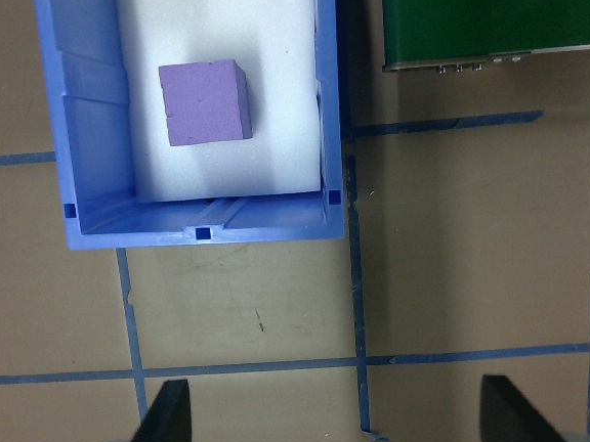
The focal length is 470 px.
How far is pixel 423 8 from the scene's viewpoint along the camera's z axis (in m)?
0.362

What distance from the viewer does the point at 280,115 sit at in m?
0.424

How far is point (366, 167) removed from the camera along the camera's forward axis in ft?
1.508

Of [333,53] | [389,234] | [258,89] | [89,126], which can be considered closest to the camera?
[333,53]

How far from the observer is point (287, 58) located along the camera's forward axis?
1.360 ft

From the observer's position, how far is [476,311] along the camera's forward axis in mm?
483

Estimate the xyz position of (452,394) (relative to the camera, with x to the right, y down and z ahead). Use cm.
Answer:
(16.7, 18.4, 50.3)

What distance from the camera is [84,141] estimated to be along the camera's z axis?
1.189ft

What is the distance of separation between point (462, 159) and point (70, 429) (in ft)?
1.690

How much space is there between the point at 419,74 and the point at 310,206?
165 millimetres

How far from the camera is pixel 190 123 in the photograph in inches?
14.55

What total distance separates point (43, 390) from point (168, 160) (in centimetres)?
30.8

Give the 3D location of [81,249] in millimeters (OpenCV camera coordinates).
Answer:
(-161, 21, 357)

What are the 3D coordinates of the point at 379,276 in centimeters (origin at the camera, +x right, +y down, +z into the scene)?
(8.6, 5.7, 48.1)

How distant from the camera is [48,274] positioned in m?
0.499

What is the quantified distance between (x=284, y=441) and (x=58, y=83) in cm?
42.0

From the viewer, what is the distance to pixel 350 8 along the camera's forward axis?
0.431 m

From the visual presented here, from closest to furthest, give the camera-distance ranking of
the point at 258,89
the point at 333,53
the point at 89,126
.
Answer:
1. the point at 333,53
2. the point at 89,126
3. the point at 258,89

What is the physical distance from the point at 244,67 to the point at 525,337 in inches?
15.22

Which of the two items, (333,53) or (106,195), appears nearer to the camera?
(333,53)

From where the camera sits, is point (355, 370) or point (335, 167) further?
point (355, 370)

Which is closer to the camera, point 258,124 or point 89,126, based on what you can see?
point 89,126

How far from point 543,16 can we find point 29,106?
465 millimetres
